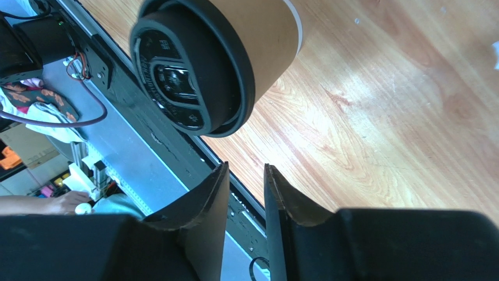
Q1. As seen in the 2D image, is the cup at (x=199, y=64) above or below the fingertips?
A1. Above

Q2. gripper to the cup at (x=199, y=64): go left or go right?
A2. Left

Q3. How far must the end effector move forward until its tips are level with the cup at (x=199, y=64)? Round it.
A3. 2 cm

